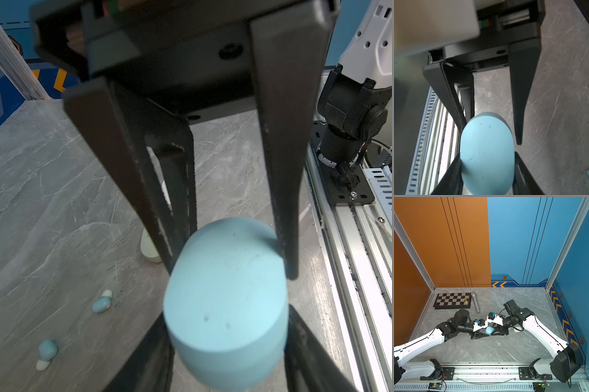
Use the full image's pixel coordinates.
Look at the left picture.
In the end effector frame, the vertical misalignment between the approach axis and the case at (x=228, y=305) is 27 mm up.
